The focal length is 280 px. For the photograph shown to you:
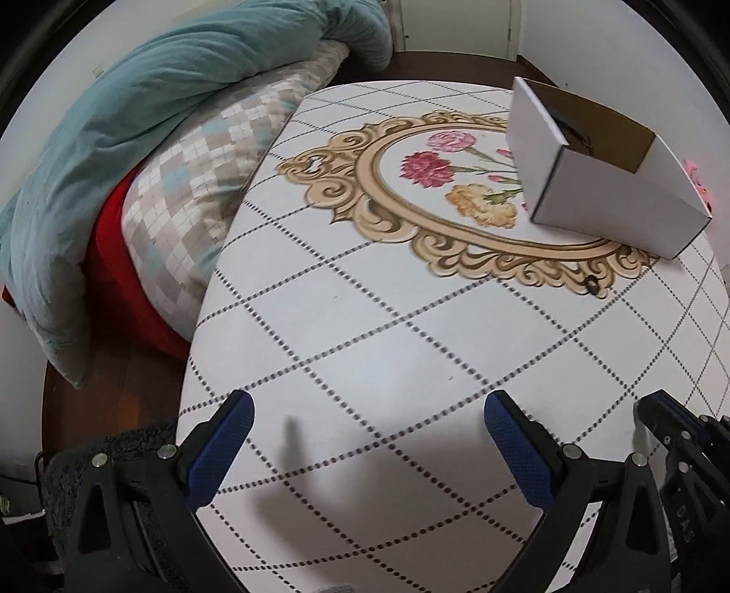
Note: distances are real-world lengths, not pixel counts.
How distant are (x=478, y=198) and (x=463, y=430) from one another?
6.23 inches

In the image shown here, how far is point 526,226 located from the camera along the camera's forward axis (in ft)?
0.561

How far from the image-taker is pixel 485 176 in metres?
0.194

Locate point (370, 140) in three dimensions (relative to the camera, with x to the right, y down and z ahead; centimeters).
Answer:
(0.2, -15.9, 22.8)

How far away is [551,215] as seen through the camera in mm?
159

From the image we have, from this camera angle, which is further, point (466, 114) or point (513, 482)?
point (466, 114)

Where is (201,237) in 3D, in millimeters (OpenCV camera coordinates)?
(-153, -66, 219)

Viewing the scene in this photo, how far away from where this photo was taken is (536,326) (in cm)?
14.4

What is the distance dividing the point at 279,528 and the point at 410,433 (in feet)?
0.315

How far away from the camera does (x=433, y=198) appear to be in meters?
0.189

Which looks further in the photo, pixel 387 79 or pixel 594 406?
pixel 387 79

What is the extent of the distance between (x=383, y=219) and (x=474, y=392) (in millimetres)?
126

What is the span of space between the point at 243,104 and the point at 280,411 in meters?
0.372

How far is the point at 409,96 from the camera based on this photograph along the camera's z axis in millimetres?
261

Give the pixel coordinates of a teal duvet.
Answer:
[150, 91]

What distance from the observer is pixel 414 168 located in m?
0.204

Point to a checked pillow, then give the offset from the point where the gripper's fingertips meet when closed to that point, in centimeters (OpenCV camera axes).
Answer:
(191, 191), offset (-17.2, -15.0, 8.6)

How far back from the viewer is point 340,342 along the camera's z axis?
15.7 cm

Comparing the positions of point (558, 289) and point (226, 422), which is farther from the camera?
point (558, 289)
